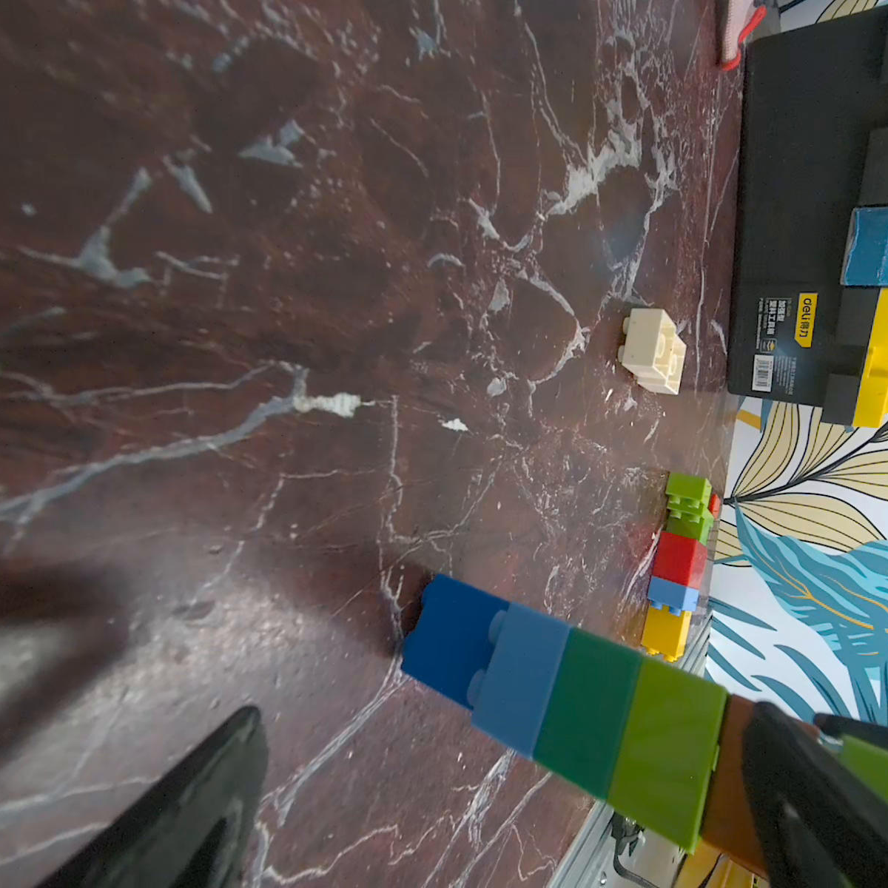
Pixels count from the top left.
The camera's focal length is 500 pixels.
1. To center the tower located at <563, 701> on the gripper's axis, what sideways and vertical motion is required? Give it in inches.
Right: 0.6in, down: 0.8in
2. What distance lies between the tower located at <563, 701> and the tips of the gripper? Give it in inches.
Roughly 1.3in
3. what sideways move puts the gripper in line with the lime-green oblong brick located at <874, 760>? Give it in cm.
Right: 7.3cm
